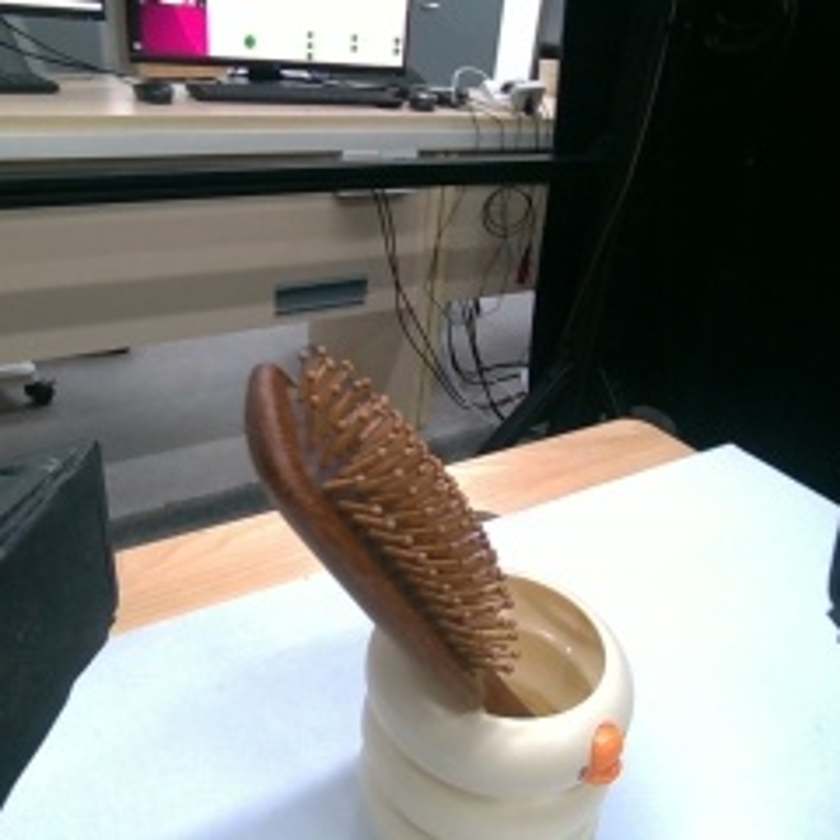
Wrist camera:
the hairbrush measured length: 12 cm
